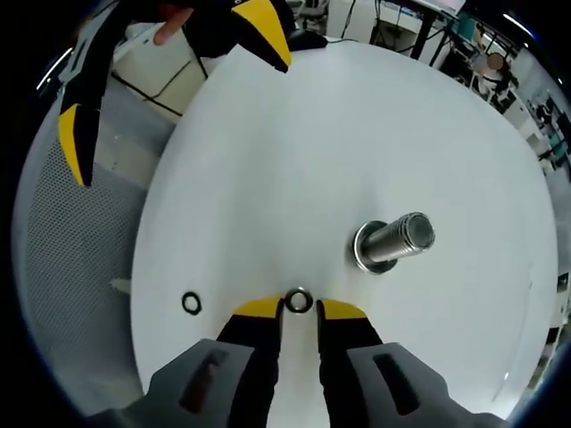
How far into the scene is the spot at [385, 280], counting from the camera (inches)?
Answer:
4.9
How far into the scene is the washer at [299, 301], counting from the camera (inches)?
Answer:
4.7
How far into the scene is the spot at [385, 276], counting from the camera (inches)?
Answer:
4.9
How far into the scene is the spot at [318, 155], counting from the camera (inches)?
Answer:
6.1
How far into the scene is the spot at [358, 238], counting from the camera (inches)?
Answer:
4.7
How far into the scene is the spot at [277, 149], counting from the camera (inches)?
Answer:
6.2
